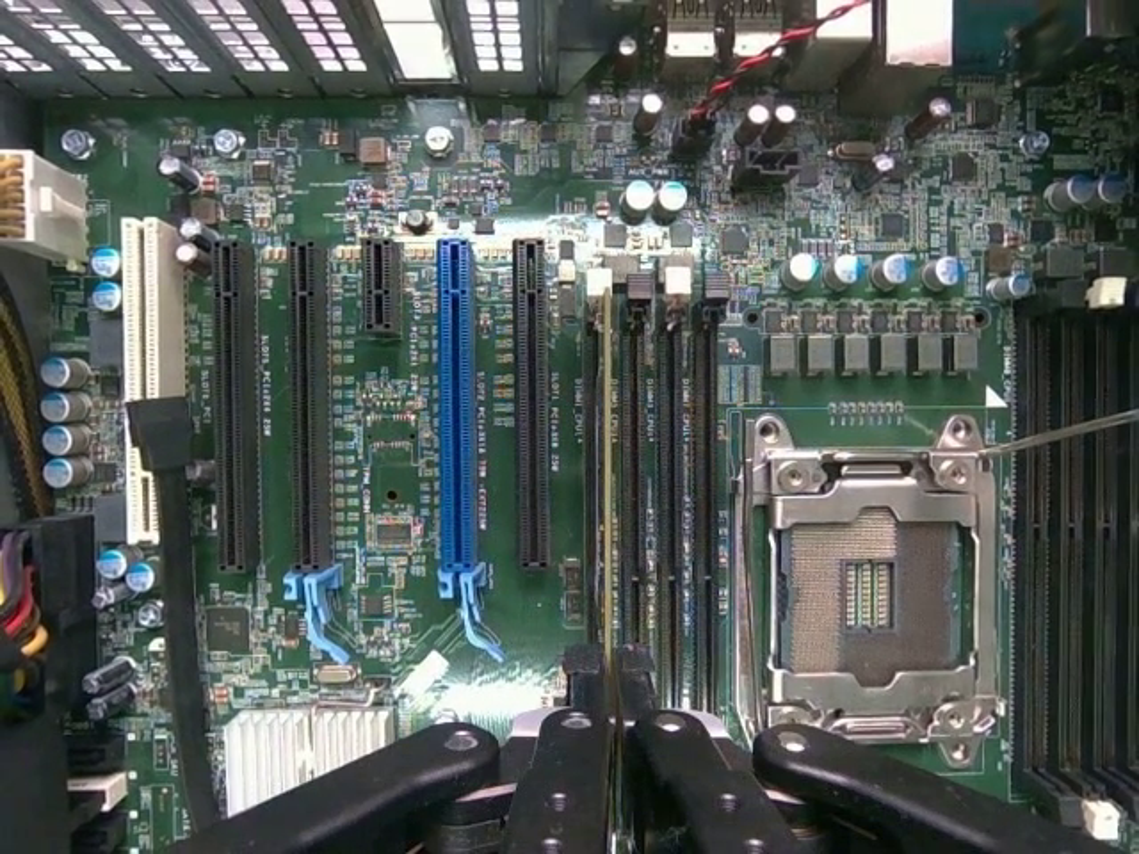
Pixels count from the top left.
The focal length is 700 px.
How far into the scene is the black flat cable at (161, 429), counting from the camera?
Approx. 17.5 cm.
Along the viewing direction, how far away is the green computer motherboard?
Approx. 19.2 cm.
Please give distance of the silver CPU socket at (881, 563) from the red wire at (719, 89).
Approx. 13.5 cm.
